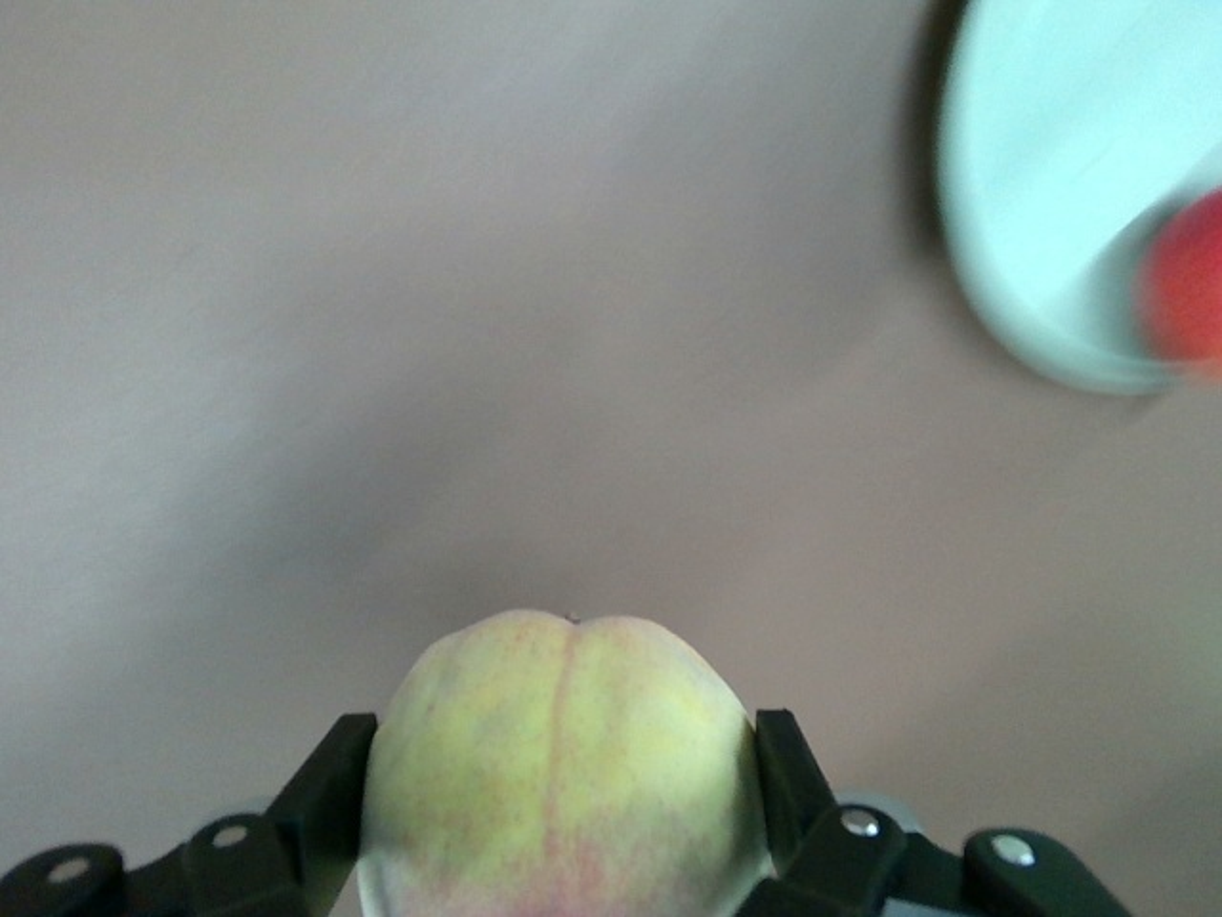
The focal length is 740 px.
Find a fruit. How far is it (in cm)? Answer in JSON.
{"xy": [562, 765], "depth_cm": 11.4}
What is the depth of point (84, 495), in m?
0.291
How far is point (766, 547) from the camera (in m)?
0.344
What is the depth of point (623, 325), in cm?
29.5
